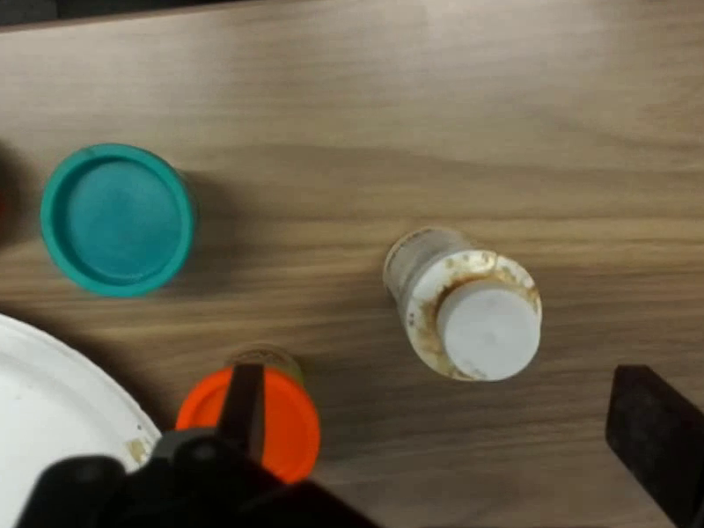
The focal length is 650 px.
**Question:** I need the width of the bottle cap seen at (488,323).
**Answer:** 1.1 inches

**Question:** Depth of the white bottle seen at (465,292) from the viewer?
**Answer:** 7.1 inches

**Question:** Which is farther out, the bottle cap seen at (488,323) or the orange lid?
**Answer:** The orange lid

